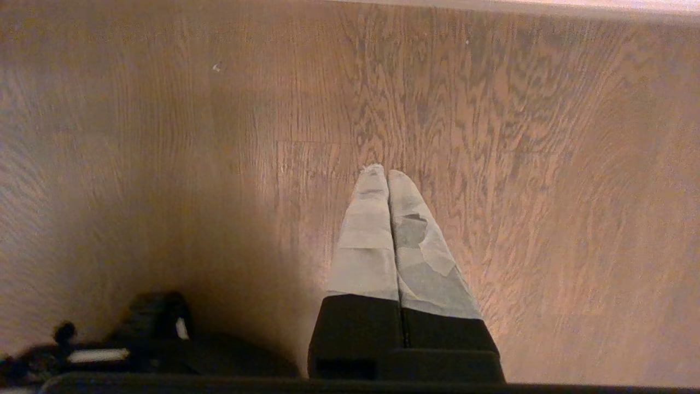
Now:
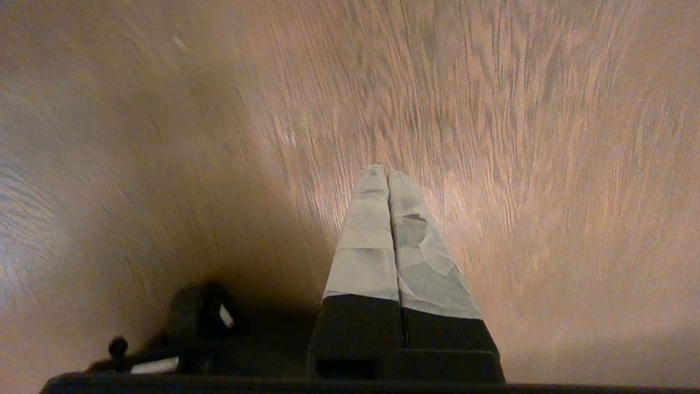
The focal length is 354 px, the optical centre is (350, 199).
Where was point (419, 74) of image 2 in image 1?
[410, 135]
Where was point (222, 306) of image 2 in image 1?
[180, 320]
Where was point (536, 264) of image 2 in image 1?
[495, 336]
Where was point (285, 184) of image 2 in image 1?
[273, 209]
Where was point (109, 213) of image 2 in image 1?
[99, 204]
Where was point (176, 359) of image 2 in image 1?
[123, 350]
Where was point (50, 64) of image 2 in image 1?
[99, 62]
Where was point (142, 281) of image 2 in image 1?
[105, 282]
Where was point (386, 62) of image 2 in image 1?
[384, 119]
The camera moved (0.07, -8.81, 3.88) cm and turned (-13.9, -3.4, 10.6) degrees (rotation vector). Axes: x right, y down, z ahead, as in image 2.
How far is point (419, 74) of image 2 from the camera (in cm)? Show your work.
Same point in image 1: (410, 135)
Lens distortion: small
Corrected for the turn = (410, 135) rotated by (13.9, 3.4, -10.6) degrees = (415, 26)
Parallax in y = 26 - 74 = -48 px
Pixels from centre = 26 - 199 = -173 px
Depth = (focal length · move down - pixels from centre · move ahead) / parallax = (354 · (-8.81) - (-173) · 3.88) / (-48) = (-3118.74 - (-671.24)) / (-48) = -2447.5 / (-48) = 51.0 cm
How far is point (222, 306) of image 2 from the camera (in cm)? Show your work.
Same point in image 1: (180, 320)
Lens distortion: small
Corrected for the turn = (180, 320) rotated by (13.9, 3.4, -10.6) degrees = (229, 253)
Parallax in y = 253 - 306 = -53 px
Pixels from centre = 253 - 199 = 54 px
Depth = (focal length · move down - pixels from centre · move ahead) / parallax = (354 · (-8.81) - 54 · 3.88) / (-53) = (-3118.74 - 209.52) / (-53) = -3328.26 / (-53) = 62.8 cm
